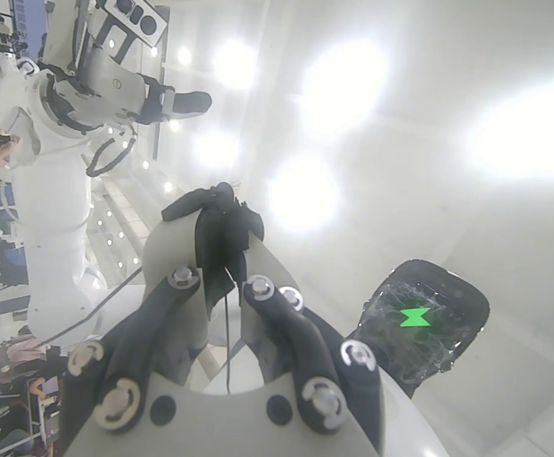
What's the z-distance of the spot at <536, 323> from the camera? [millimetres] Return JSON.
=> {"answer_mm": 3927}
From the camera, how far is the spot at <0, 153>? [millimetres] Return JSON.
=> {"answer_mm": 1997}
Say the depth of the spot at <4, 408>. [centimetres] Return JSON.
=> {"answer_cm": 282}
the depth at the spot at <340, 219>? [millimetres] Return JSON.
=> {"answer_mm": 4427}
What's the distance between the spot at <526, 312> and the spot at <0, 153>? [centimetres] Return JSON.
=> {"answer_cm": 600}
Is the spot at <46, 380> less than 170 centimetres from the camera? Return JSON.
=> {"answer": false}
